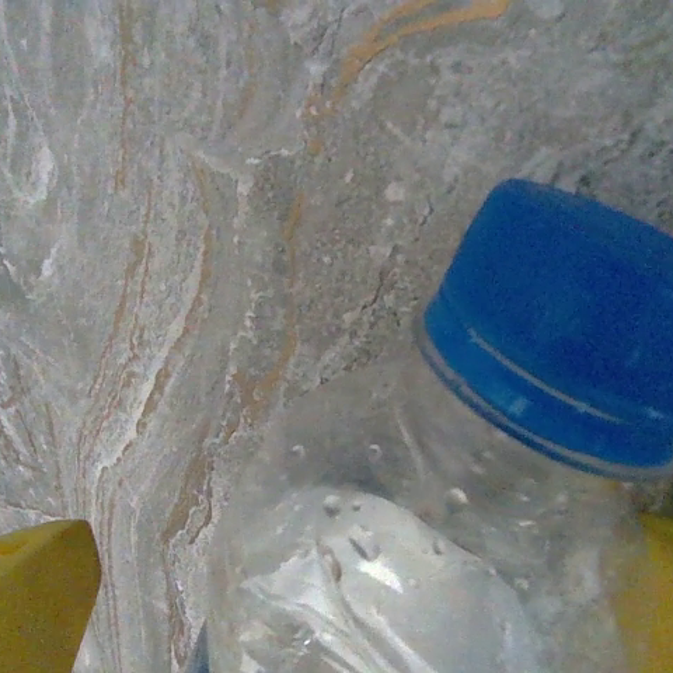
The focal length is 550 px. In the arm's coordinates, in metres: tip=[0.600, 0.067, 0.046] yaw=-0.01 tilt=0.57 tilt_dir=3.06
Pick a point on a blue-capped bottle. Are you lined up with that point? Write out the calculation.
Blue-capped bottle: pixel (429, 519)
Going straight down, the gripper lands at: (351, 544)
Offset right in the picture ≈ 0.014 m
Offset up in the picture ≈ 0.013 m
Picture right, in the arm's axes = (cos(yaw), sin(yaw)) = (cos(-0.01), sin(-0.01)) = (1.000, -0.010)
Picture up, in the arm's axes = (-sin(yaw), cos(yaw)) = (0.010, 1.000)
Move = offset right × picture right + offset up × picture up = 0.014 × (1.000, -0.010) + 0.013 × (0.010, 1.000) = (0.014, 0.013) m
New position = tip + move = (0.600, 0.067) + (0.014, 0.013) = (0.614, 0.080) m
Distance to move = √(0.014² + 0.013²) = 0.019 m
Lined up (within 0.02 m)? 0.019 < 0.02, so yes
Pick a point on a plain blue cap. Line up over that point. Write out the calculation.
Plain blue cap: pixel (582, 328)
Going straight down, the gripper lands at: (351, 544)
Offset right in the picture ≈ 0.030 m
Offset up in the picture ≈ 0.044 m
Picture right, in the arm's axes = (cos(yaw), sin(yaw)) = (cos(-0.01), sin(-0.01)) = (1.000, -0.010)
Picture up, in the arm's axes = (-sin(yaw), cos(yaw)) = (0.010, 1.000)
Move = offset right × picture right + offset up × picture up = 0.030 × (1.000, -0.010) + 0.044 × (0.010, 1.000) = (0.030, 0.044) m
New position = tip + move = (0.600, 0.067) + (0.030, 0.044) = (0.630, 0.111) m
Distance to move = √(0.030² + 0.044²) = 0.053 m
Lined up already (within 0.02 m)? 0.053 ≥ 0.02, so no
